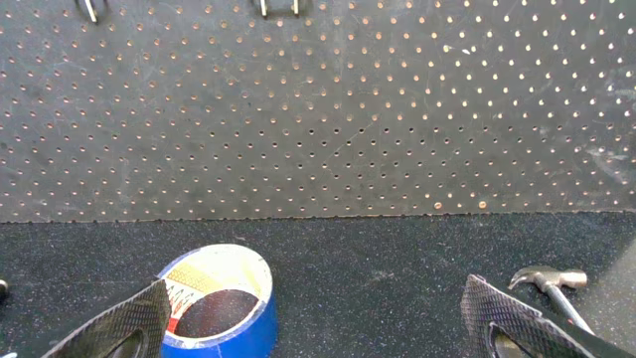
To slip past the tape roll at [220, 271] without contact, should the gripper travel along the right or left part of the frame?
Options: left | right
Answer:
right
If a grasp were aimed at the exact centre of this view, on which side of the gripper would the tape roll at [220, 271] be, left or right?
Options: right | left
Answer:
left
